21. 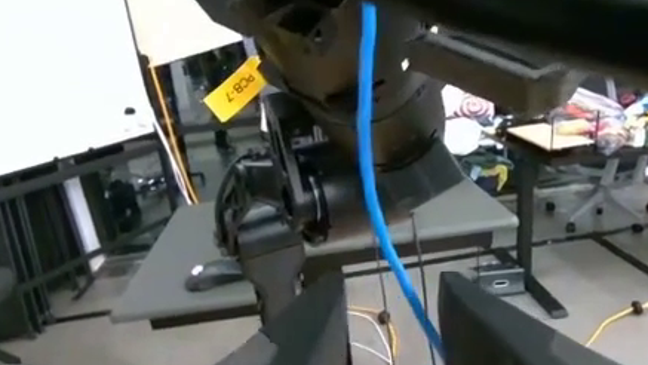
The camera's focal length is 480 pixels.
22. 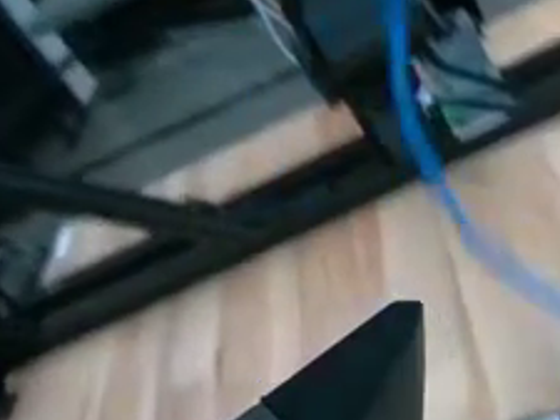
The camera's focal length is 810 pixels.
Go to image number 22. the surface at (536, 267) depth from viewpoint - 0.46 m
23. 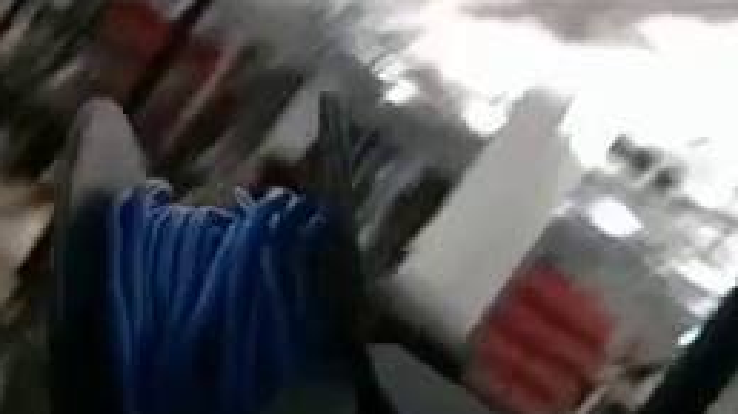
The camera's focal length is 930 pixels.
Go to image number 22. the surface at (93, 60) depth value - 3.37 m
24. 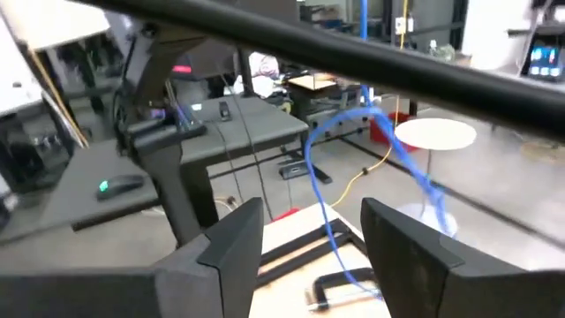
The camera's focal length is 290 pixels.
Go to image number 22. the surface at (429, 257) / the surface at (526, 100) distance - 0.15 m
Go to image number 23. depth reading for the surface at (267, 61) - 5.51 m
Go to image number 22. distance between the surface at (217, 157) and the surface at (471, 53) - 0.27 m
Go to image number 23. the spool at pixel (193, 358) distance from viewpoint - 0.11 m
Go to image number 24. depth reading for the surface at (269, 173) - 2.71 m
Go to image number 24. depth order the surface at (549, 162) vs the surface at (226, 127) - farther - The surface at (549, 162)
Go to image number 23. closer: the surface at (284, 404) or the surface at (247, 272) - The surface at (284, 404)
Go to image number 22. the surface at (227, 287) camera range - 0.62 m
